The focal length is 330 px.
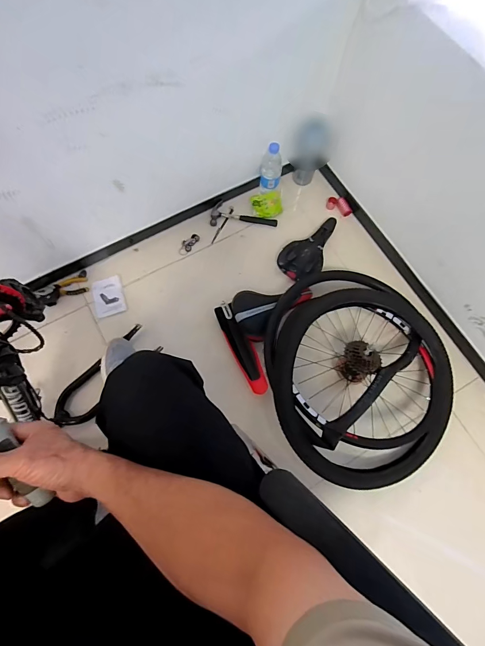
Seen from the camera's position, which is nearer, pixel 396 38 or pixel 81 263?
pixel 396 38

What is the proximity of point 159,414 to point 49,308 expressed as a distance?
2.516ft

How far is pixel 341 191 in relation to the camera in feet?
3.935

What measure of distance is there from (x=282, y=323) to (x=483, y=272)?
21.07 inches

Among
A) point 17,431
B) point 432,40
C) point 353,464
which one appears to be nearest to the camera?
point 17,431

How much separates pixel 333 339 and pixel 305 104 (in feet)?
2.304

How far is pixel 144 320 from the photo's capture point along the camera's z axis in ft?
3.363

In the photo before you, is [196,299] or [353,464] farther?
[196,299]

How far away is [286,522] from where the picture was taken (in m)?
0.323

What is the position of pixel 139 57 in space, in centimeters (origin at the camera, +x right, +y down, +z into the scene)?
(-22.1, -57.4, 72.1)

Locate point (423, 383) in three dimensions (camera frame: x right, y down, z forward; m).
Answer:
(0.532, 0.179, 0.985)

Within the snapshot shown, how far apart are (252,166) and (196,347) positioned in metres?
0.610

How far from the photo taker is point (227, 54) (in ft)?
2.696

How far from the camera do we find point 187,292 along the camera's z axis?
105.4 cm

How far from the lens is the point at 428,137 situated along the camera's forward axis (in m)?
0.841

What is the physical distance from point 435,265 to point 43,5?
1059mm

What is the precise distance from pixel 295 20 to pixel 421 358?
0.955 metres

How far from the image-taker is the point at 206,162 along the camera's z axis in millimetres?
984

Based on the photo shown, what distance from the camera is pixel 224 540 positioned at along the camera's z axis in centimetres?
29.1

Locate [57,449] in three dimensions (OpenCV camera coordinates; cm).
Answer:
(-20.5, 14.1, 37.2)

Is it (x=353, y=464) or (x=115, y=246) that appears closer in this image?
(x=353, y=464)

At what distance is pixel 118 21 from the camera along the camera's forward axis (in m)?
0.665

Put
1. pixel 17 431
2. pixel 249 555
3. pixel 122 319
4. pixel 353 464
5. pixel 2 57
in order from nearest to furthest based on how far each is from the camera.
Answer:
pixel 249 555, pixel 17 431, pixel 2 57, pixel 353 464, pixel 122 319
